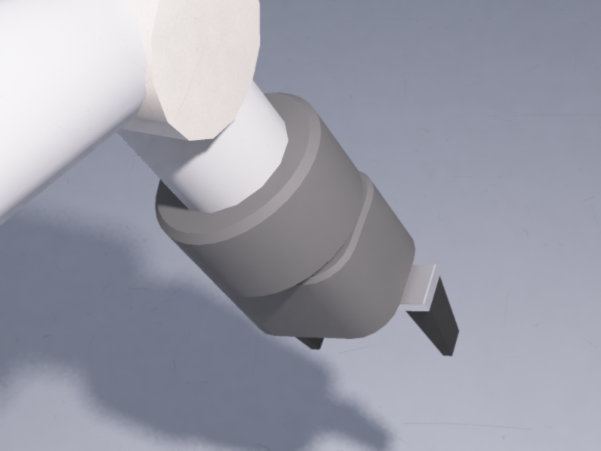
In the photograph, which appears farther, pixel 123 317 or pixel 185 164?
pixel 123 317

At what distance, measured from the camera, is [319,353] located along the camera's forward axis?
0.827 meters

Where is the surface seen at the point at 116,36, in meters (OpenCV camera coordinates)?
(-0.052, -0.053, 0.282)

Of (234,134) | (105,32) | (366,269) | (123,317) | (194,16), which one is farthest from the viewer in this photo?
(123,317)

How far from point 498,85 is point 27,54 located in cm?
101.5

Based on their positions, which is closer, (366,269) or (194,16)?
(194,16)

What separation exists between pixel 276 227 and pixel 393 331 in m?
0.496

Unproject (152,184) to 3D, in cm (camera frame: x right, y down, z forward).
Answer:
(-16.1, -4.4, 108.5)

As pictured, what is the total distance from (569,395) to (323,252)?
0.445 metres

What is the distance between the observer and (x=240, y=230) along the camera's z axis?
35.9cm

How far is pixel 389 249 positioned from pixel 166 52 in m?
0.143

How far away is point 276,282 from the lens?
38.0cm

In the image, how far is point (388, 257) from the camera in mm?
405

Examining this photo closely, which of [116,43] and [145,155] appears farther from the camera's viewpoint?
[145,155]

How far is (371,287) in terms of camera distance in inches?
15.57

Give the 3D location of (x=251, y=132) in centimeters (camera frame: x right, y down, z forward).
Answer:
(-1.7, -3.3, 35.5)

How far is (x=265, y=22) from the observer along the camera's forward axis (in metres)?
1.442

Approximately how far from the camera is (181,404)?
791 millimetres

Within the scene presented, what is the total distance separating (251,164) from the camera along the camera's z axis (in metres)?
0.358

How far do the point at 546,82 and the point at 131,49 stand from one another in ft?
3.214

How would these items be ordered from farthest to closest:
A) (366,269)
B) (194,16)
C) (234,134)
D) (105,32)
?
(366,269) > (234,134) > (194,16) > (105,32)

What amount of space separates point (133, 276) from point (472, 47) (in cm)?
59.3

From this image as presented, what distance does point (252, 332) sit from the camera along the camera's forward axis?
2.815ft
